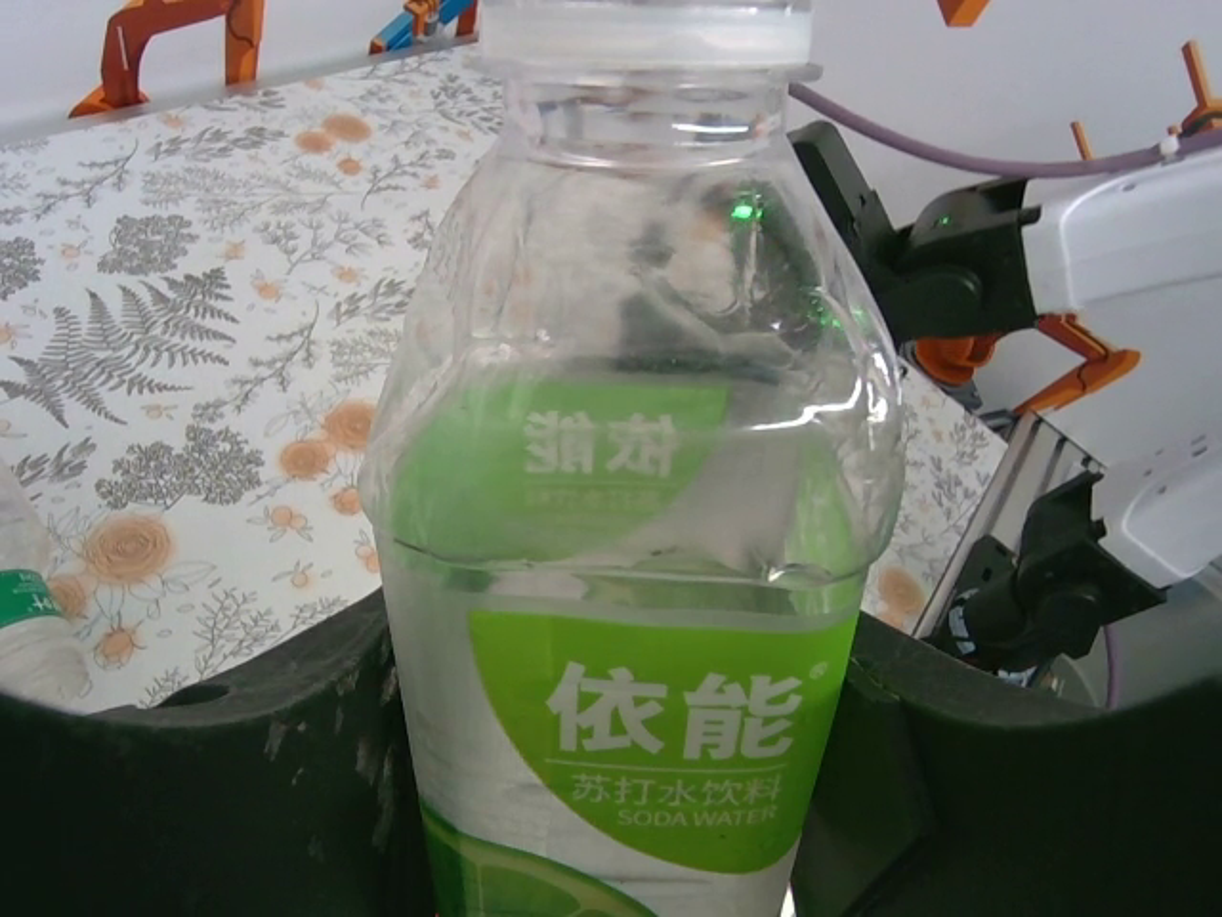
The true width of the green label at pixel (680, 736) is 0.04 meters.
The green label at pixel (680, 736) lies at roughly 0.08 meters from the camera.
